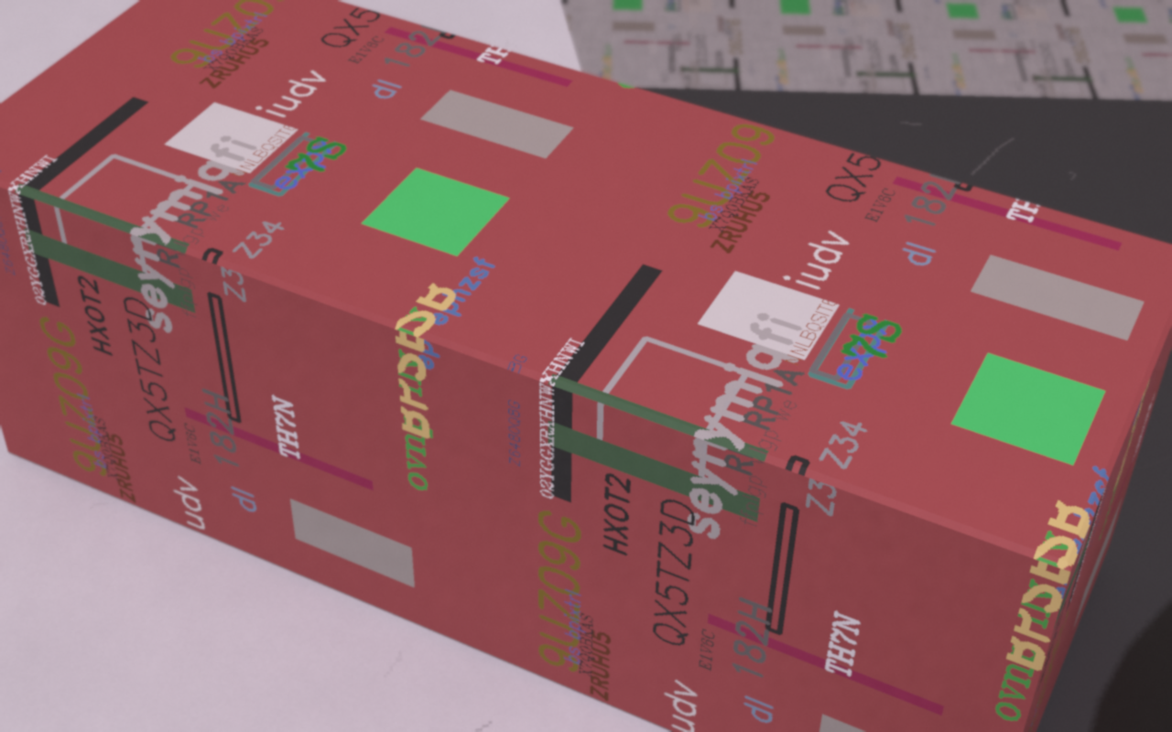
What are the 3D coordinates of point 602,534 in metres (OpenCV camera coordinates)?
(0.003, 0.025, 0.270)

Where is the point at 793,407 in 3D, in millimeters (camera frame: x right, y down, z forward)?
(29, 6, 251)

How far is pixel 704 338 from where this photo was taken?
0.262 meters

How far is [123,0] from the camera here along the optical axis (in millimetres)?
460

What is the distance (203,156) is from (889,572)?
5.13 inches

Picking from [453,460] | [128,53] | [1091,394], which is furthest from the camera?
[128,53]

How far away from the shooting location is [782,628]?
264 millimetres

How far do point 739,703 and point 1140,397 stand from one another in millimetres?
77

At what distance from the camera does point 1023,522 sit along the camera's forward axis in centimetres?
23.5

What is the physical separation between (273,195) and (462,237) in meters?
0.032

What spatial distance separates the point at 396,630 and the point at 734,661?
0.065m

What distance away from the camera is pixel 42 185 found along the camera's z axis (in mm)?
287

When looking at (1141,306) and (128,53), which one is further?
(128,53)

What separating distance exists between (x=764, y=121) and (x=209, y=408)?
0.180 meters

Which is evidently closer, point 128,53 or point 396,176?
point 396,176

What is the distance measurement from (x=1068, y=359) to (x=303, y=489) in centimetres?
12.6

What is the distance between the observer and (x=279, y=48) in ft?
1.042

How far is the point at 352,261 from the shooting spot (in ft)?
0.898

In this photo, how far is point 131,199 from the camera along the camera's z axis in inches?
11.19

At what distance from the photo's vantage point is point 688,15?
210.8cm

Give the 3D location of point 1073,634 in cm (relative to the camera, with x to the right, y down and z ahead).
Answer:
(8.3, 4.6, 30.6)

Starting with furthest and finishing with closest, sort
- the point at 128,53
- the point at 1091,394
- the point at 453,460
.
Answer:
the point at 128,53 → the point at 453,460 → the point at 1091,394
